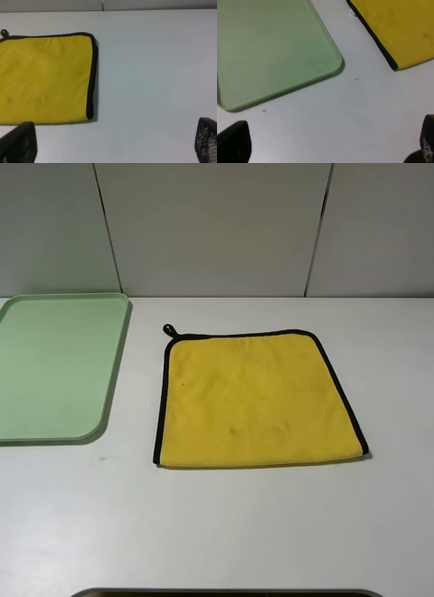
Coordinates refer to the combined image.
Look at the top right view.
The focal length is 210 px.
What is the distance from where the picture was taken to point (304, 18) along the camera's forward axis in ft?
1.666

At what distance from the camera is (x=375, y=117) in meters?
0.374

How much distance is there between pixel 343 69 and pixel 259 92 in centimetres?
17.6

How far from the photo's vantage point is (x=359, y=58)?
17.47 inches

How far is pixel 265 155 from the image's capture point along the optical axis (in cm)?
35.2

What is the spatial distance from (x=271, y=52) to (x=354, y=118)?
233 millimetres

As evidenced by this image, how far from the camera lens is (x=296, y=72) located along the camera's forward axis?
0.430 metres

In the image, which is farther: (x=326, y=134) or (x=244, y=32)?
(x=244, y=32)

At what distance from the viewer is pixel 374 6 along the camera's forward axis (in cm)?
50.3

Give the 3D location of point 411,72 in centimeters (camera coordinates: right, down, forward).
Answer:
(17.4, -1.5, 41.6)

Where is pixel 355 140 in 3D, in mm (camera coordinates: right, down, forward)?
(52, 103, 355)

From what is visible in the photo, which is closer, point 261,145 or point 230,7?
point 261,145

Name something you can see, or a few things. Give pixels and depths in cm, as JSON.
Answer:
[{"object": "white crumb", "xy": [263, 110], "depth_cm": 39.4}]

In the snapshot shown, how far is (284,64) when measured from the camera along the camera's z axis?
44.1 centimetres

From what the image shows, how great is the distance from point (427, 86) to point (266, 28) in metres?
0.376

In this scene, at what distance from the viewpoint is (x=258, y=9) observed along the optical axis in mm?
533

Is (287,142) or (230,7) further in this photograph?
(230,7)

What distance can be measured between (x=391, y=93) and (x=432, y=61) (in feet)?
0.377
